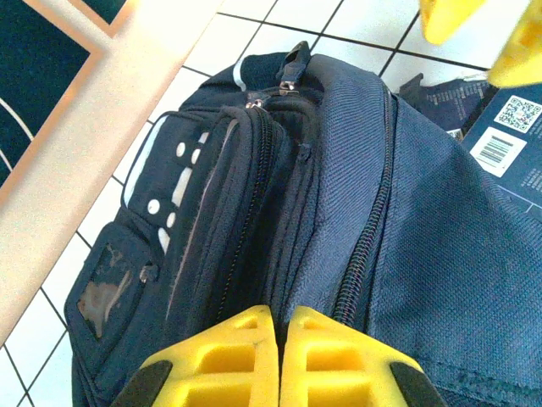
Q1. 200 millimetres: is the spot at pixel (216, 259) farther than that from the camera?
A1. No

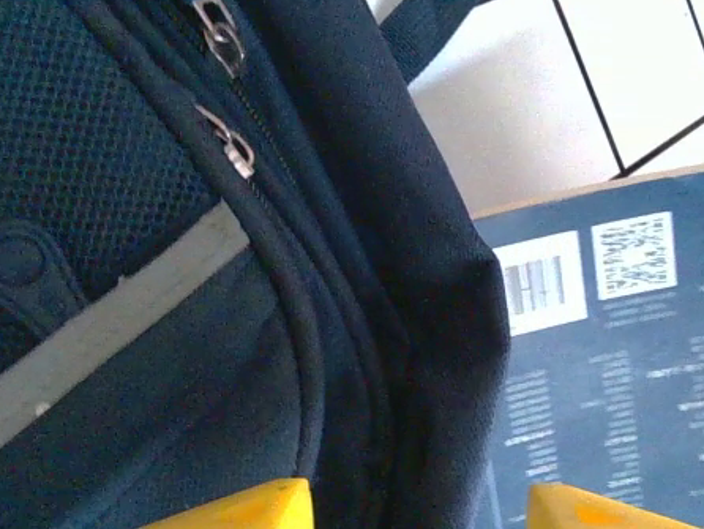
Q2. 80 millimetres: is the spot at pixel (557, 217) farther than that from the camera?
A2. Yes

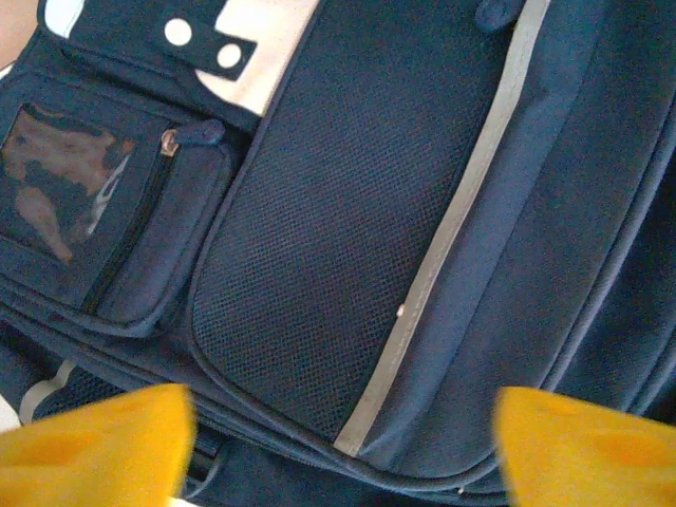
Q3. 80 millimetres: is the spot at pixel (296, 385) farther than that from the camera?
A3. Yes

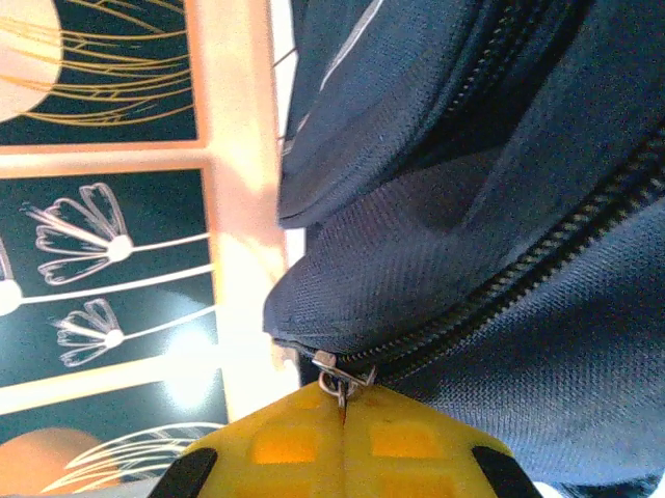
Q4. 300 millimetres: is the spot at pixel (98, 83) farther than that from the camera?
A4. Yes

